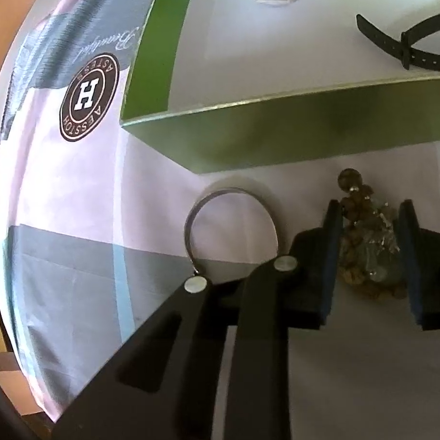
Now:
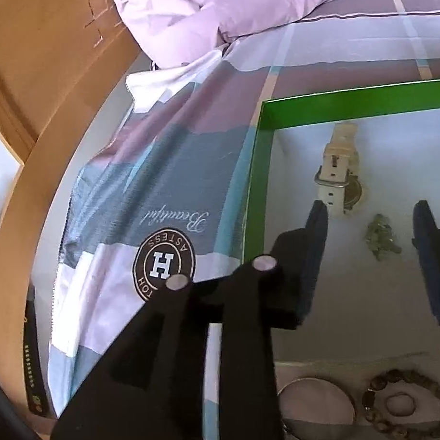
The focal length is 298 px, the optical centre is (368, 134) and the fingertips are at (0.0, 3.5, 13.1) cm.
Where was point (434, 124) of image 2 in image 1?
out of view
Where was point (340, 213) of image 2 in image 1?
out of view
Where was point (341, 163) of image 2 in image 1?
out of view
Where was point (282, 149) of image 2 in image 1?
out of view
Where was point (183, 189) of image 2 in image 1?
[117, 15]
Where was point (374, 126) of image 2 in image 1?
out of view
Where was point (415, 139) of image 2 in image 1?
out of view
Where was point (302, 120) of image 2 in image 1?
out of view
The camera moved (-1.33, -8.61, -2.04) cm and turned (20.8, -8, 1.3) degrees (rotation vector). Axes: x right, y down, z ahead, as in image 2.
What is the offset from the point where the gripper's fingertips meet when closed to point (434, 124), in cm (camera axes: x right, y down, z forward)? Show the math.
Same point in image 1: out of view, so can't triangulate
Depth: about 28.9 cm
Right of the camera = (x - centre x) * depth / focal length = (434 - 368) * 28.9 / 298 = 6.4 cm
Down from the camera = (y - centre y) * depth / focal length = (124 - 134) * 28.9 / 298 = -1.0 cm
From the fingertips = (right, down, depth) - fingertips = (6.4, -1.0, 28.9) - (0.0, 3.5, 13.1) = (6.4, -4.5, 15.8) cm
Is that point where the fingertips would close? no
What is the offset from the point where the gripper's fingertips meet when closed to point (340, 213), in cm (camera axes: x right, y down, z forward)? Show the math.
Same point in image 1: out of view, so can't triangulate
Depth: about 20.9 cm
Right of the camera: about -2.1 cm
Down from the camera: about 5.7 cm
From the fingertips = (right, down, depth) - fingertips = (-2.1, 5.7, 20.9) - (0.0, 3.5, 13.1) = (-2.1, 2.2, 7.8) cm
Is that point where the fingertips would close? no
